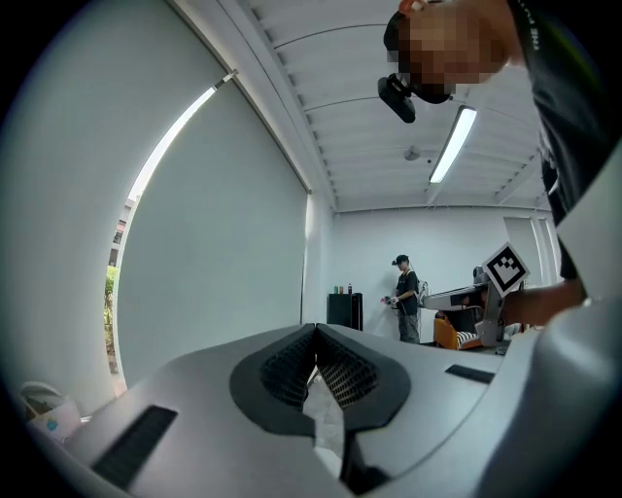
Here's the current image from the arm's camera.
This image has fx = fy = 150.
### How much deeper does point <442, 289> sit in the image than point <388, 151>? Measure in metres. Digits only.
0.46

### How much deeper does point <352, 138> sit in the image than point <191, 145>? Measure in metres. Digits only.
1.02

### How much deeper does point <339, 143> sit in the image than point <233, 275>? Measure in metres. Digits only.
0.82

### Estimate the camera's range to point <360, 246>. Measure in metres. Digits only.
2.69

